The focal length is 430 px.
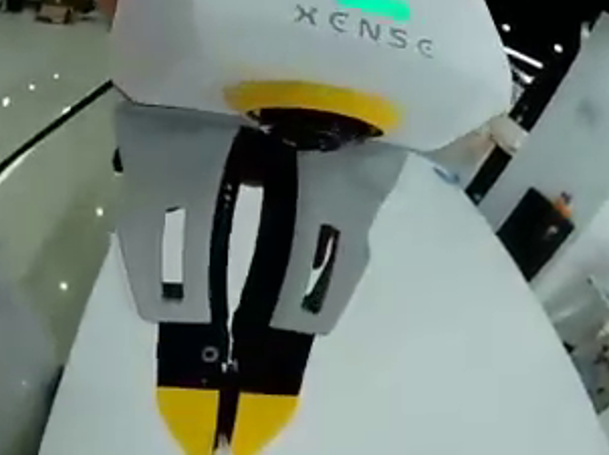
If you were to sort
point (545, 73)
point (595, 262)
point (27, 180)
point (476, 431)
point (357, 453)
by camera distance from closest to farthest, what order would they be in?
point (357, 453), point (476, 431), point (27, 180), point (595, 262), point (545, 73)

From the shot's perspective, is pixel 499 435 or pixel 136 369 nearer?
pixel 136 369

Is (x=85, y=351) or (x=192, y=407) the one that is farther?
(x=85, y=351)

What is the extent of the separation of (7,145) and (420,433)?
2.679m

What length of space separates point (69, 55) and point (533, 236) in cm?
439.4

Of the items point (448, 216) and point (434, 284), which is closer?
point (434, 284)

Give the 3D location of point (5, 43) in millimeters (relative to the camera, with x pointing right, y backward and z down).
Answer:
(-3004, -3414, -2155)

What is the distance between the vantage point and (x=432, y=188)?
152.0 centimetres

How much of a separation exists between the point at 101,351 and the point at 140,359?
0.043 metres

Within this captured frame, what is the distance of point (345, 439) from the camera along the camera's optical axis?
455 mm

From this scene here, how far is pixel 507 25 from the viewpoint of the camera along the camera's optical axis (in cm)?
499.5

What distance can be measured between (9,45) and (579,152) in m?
5.187

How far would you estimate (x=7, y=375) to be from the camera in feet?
0.939

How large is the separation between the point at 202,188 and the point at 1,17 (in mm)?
6120

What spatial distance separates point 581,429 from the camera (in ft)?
2.504

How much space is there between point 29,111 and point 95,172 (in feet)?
2.660

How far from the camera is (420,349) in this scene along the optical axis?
0.675 metres

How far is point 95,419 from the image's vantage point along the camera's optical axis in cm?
33.2

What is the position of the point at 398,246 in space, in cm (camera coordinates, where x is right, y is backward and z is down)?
(21.3, -95.1, 3.9)

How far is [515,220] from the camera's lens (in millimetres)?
2679

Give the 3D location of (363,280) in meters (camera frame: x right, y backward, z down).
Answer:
(0.108, -0.761, 0.094)

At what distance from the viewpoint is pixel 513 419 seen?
0.655m

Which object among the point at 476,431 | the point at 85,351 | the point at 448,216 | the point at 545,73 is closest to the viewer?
the point at 85,351
